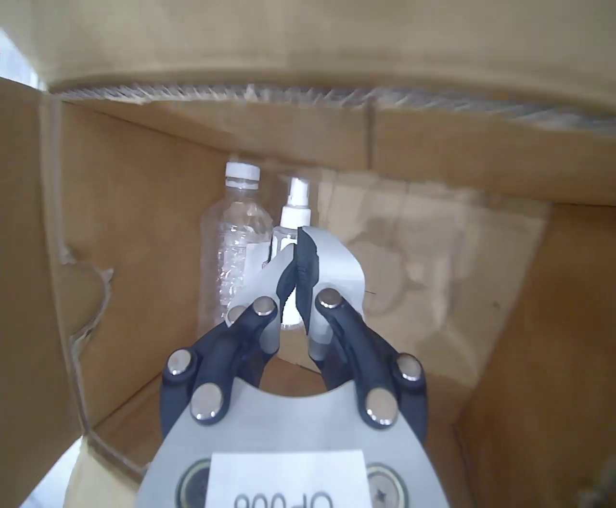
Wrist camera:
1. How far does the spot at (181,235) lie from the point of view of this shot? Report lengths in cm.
19.7 centimetres
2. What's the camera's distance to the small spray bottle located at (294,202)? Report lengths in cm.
19.4 centimetres
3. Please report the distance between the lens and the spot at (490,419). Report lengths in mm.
165 millimetres
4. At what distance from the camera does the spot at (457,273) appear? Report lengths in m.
0.191 metres
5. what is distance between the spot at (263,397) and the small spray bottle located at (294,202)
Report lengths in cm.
15.4 centimetres
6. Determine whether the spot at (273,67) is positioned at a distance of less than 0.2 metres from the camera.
Yep
